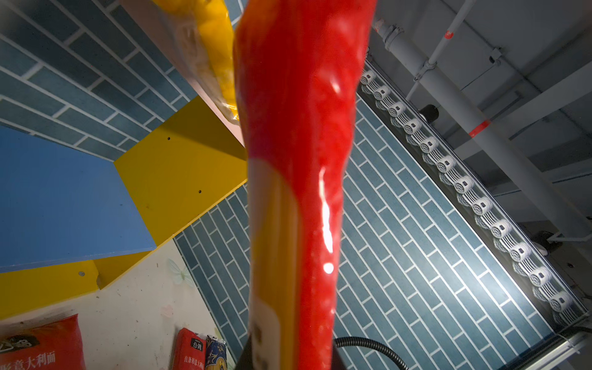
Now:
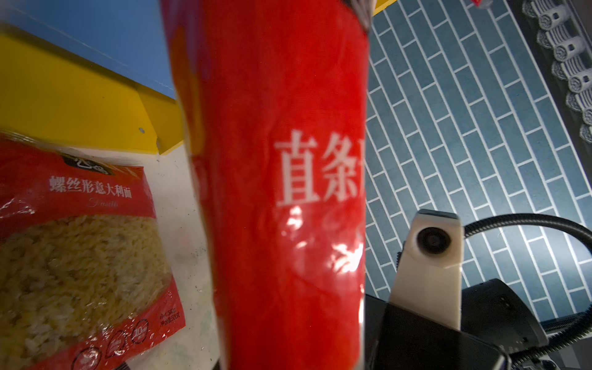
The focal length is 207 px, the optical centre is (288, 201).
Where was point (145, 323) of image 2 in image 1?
out of view
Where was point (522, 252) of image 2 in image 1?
[456, 303]
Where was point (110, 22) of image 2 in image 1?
[42, 229]
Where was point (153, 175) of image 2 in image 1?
[89, 316]
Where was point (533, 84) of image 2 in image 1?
[415, 168]
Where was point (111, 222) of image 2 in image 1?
out of view
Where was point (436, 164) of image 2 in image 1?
[366, 237]
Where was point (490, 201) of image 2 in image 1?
[417, 262]
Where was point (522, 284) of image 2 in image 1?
[467, 334]
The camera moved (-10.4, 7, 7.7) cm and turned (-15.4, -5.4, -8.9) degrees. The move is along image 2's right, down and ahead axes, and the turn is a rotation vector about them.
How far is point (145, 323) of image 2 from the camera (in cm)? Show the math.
Match in image 1: out of view, so can't triangulate
Depth by eye ≈ 23.1 cm
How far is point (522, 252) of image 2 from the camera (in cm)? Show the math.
Match in image 1: (456, 303)
Lens distortion: small, but non-square pixels can throw off triangulation
Depth by eye ≈ 55.7 cm
